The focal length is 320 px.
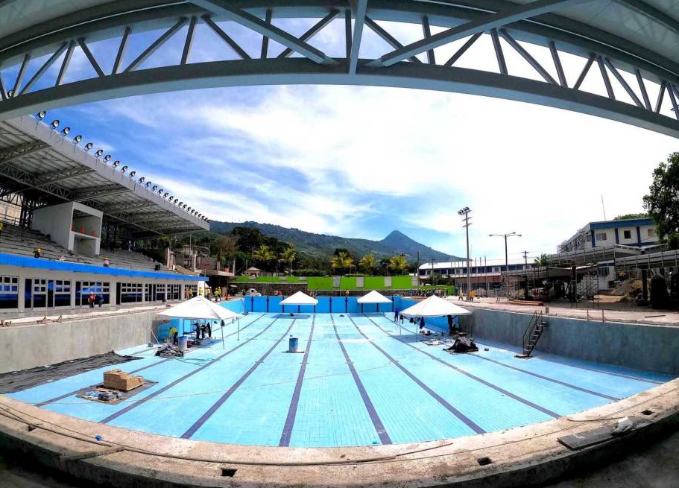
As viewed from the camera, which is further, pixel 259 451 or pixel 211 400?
pixel 211 400

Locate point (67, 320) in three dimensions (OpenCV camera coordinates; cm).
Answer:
(-955, 270, 1083)

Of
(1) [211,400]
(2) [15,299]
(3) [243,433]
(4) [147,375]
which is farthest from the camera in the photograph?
(2) [15,299]

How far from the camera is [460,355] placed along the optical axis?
13.6 m

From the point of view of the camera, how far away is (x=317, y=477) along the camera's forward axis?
7.03 feet

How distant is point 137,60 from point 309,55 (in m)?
2.62

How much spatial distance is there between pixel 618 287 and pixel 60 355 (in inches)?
1574

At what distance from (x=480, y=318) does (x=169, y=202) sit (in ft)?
90.3

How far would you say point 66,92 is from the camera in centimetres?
474

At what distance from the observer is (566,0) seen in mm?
3477

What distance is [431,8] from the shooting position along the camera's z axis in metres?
4.45

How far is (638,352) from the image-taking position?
10.6 m

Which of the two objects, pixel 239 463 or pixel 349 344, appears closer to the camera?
pixel 239 463

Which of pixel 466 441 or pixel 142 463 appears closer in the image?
pixel 142 463

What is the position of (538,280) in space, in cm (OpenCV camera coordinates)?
(2053, 382, 3436)

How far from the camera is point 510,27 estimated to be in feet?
15.4

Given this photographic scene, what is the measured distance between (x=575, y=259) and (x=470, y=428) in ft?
80.4

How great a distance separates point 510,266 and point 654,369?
249 feet

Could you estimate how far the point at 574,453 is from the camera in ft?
7.92

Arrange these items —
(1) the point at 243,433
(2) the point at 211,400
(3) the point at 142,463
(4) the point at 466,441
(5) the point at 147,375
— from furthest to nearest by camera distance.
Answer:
(5) the point at 147,375
(2) the point at 211,400
(1) the point at 243,433
(4) the point at 466,441
(3) the point at 142,463

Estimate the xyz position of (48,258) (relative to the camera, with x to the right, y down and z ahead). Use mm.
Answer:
(-15870, 827, 16804)

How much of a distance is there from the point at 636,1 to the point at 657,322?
10827 mm

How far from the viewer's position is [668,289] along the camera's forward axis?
22.1m
